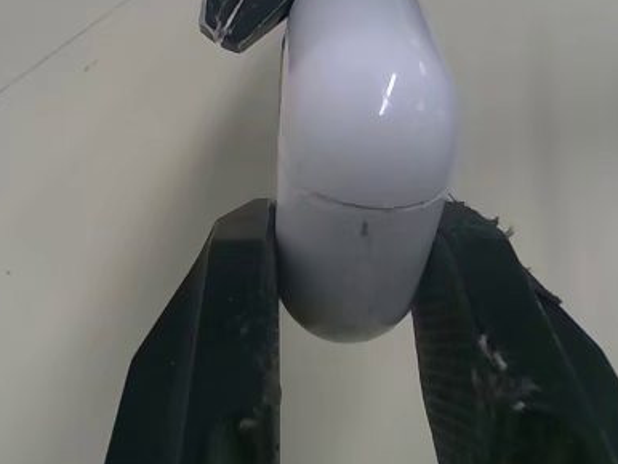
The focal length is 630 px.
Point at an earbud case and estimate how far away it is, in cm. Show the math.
Position in the image: (365, 154)
Edges: (277, 145), (453, 155)
Apparent size = √((453 − 277)² + (155 − 145)²) = 176 px
Actual size ≈ 2.0 cm
Distance from the camera = focal length × actual size / apparent size = 630 × 2.0 / 176 = 7.2 cm
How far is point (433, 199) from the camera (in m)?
0.070
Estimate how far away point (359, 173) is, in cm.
6.6
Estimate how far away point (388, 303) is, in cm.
7.8
